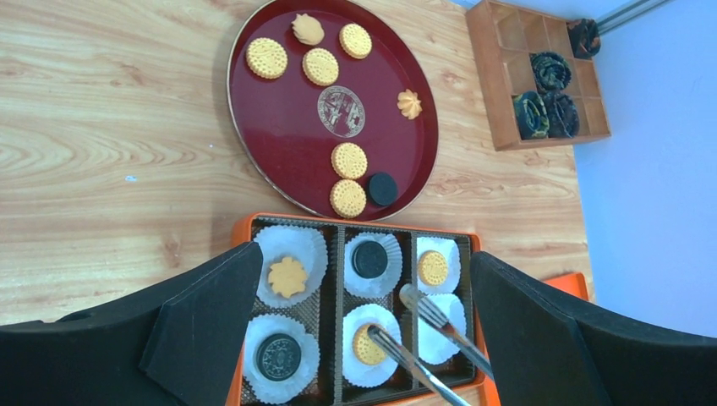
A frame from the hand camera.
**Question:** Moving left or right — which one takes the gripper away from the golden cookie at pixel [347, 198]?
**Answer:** right

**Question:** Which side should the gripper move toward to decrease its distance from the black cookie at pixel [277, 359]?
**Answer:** left

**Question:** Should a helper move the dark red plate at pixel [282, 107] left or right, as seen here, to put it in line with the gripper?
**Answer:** right

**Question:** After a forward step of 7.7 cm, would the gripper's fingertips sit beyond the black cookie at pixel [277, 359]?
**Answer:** yes

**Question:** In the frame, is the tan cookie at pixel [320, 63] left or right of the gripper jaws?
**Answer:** left

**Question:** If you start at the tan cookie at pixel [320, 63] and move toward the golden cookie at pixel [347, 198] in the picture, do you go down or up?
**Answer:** down

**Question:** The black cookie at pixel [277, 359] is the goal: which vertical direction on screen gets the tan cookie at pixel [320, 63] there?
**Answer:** down

